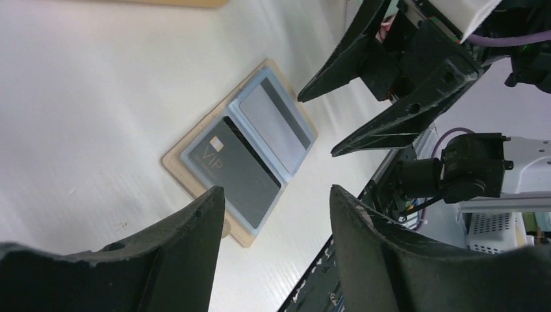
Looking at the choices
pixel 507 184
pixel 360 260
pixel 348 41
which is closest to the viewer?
pixel 360 260

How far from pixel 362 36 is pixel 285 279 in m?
0.235

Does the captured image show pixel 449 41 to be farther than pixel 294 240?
No

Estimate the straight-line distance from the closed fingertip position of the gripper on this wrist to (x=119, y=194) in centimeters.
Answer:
10.3

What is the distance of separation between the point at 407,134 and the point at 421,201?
0.321m

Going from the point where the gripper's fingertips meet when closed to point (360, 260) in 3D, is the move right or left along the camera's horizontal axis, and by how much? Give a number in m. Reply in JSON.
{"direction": "right", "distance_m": 0.027}

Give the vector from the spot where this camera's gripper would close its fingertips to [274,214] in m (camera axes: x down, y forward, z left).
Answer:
(0.036, 0.119, 0.003)

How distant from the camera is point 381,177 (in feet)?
1.411

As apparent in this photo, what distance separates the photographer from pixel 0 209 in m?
0.137

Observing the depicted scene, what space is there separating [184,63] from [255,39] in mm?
92

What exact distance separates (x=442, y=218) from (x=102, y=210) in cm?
66.5

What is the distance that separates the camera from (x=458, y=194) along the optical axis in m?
0.388

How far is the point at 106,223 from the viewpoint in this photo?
168 mm

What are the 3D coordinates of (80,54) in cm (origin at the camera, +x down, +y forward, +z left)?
(-6.3, 17.2, 12.3)

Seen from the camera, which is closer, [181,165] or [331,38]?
[181,165]

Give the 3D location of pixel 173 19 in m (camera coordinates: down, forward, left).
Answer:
(-0.110, 0.221, 0.085)

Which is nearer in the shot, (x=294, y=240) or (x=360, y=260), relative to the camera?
(x=360, y=260)

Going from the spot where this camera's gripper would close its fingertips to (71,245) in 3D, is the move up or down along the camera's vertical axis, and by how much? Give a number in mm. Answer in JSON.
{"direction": "down", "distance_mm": 30}

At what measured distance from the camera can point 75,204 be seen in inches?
6.24

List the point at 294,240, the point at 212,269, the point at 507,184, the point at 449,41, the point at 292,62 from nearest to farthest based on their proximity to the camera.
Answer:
the point at 212,269
the point at 449,41
the point at 294,240
the point at 292,62
the point at 507,184

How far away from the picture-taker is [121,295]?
5.3 cm

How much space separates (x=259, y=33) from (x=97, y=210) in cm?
22.1

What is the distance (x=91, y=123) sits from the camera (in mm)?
170

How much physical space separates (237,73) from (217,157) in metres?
0.087

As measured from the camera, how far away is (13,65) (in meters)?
0.149

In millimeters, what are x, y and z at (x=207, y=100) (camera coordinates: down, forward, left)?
(-47, 233, 60)

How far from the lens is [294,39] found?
33.1 centimetres
